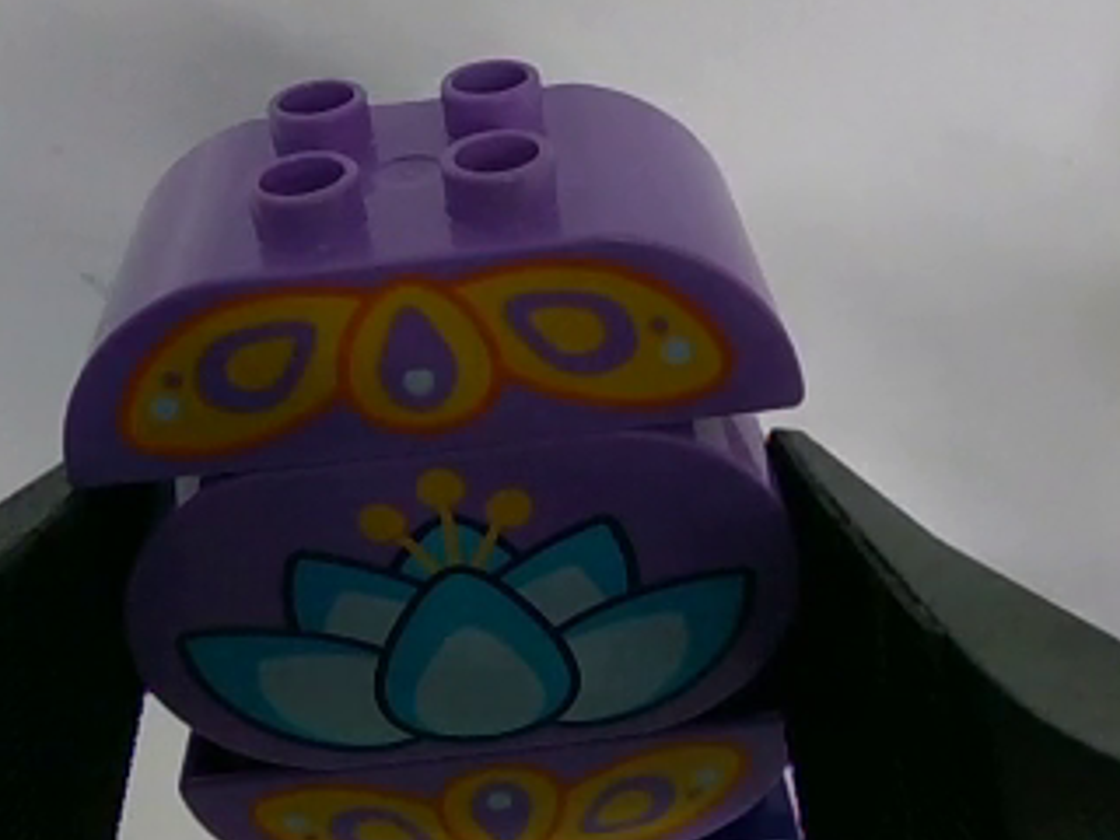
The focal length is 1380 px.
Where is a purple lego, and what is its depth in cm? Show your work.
Position in the image: (376, 824)
Endpoints: (198, 816), (768, 788)
Apparent size = sqrt((768 - 198)^2 + (816 - 788)^2) = 571 px
True size: about 5.8 cm
Distance = focal length * true size / apparent size = 1380 * 5.8 / 571 = 14.0 cm
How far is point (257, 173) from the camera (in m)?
0.117
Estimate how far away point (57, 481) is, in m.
0.122
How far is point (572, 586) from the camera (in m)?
0.122
